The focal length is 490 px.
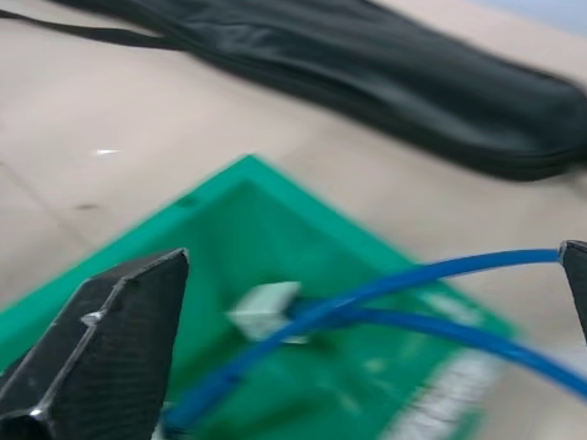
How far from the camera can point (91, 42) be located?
446 mm

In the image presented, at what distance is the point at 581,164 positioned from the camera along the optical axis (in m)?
0.296

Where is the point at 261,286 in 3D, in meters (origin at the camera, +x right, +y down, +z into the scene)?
(-0.014, 0.029, 0.217)

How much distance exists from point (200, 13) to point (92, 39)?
0.107m

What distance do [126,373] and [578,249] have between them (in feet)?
0.267

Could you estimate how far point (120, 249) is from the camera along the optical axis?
0.175 metres

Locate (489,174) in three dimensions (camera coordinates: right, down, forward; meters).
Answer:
(0.123, -0.029, 0.300)

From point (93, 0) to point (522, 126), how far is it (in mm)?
392

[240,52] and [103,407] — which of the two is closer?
[103,407]

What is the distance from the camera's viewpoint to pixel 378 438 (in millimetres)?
182

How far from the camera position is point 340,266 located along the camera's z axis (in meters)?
0.184

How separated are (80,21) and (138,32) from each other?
6.8cm

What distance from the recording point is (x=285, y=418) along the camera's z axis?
19.3 centimetres

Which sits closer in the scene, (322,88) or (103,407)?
(103,407)

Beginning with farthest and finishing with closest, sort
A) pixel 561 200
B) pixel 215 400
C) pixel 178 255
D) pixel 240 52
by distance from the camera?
pixel 240 52 → pixel 561 200 → pixel 215 400 → pixel 178 255

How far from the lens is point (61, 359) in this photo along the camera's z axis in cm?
6.2

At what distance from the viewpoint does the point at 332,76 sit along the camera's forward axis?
342 millimetres
